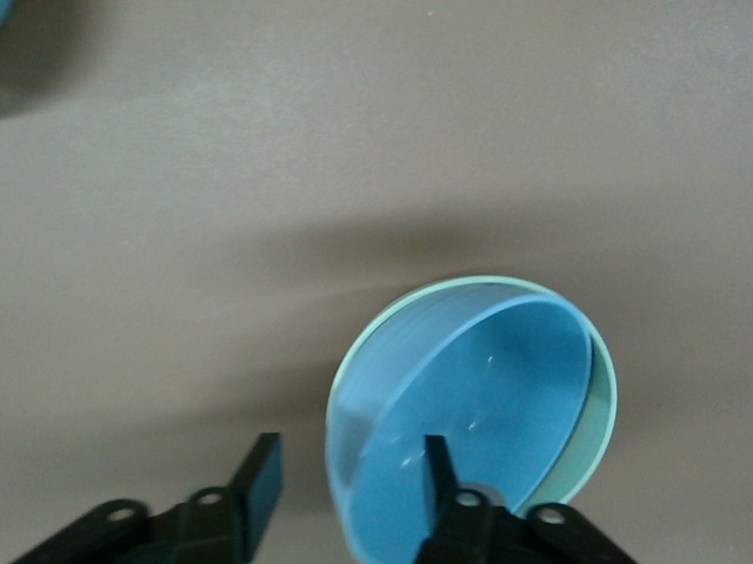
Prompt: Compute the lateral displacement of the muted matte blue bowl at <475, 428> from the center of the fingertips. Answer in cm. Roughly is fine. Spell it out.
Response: Six centimetres right

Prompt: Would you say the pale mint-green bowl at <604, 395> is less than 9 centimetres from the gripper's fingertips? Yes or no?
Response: No

